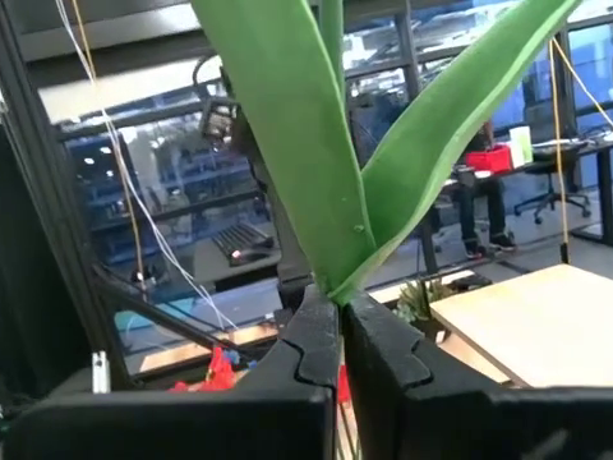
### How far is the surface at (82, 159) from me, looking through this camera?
about 357.2 centimeters

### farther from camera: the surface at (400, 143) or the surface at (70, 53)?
the surface at (70, 53)

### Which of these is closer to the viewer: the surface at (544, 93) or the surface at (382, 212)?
the surface at (382, 212)

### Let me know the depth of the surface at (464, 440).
about 4.1 centimeters

